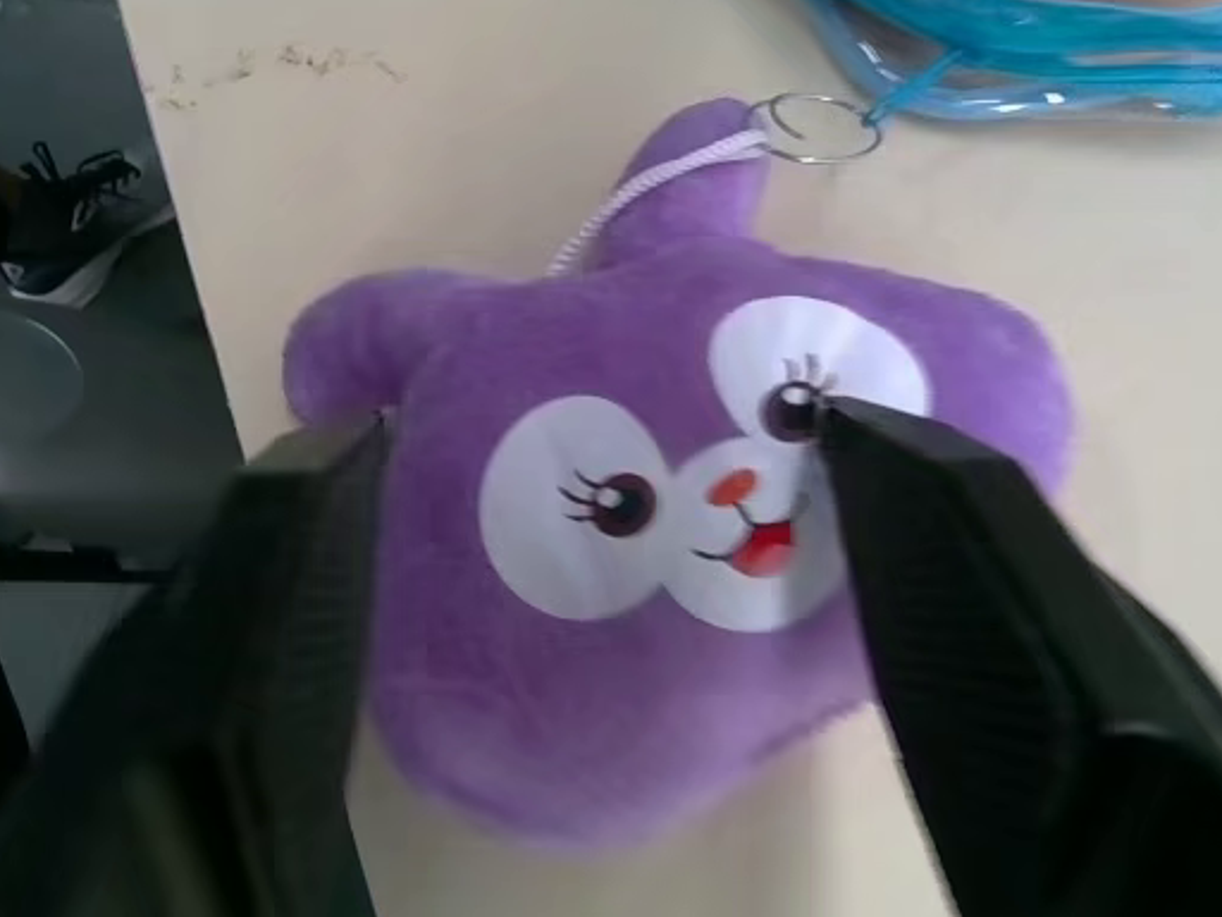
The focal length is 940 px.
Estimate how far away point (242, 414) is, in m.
0.164
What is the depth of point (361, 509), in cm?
9.6
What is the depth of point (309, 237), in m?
0.176
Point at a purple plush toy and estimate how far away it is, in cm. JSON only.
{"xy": [614, 624], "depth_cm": 10.0}
